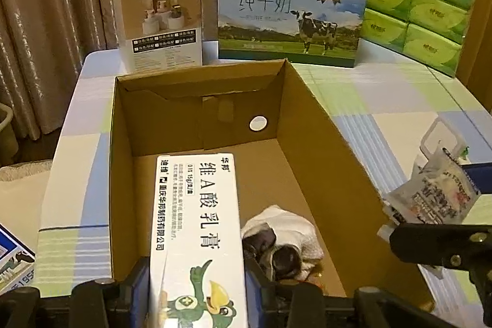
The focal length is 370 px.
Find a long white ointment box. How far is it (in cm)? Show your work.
Position in the image: (196, 243)
Edges: (150, 259), (243, 259)
Size in the image = 243 - 150 = 93 px
Actual size ≈ 3.7 cm
Distance from the camera = focal length * actual size / size in the image = 370 * 3.7 / 93 = 14.7 cm
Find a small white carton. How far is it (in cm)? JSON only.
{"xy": [157, 13], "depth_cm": 54.1}
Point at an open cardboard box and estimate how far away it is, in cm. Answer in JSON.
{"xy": [312, 140], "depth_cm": 39.1}
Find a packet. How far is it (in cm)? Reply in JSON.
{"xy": [432, 194], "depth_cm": 15.6}
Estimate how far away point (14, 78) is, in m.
1.470
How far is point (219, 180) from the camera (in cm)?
16.8
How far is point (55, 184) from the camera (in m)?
0.470
